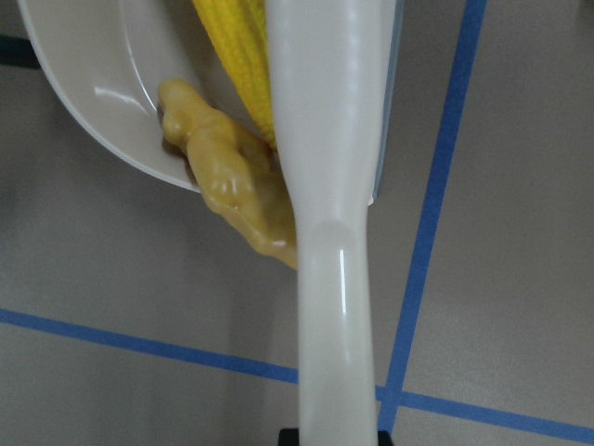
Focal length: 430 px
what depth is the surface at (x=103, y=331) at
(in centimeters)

Depth: 28.6cm.

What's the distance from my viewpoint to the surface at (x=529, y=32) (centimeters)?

It's roughly 21.6cm from the lens.

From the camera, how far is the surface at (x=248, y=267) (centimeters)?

It's 26.3cm away.

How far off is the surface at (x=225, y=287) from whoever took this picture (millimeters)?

268mm.

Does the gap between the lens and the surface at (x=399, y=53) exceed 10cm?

Yep

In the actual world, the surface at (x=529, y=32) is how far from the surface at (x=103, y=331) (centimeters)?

I'd say 30.7cm.

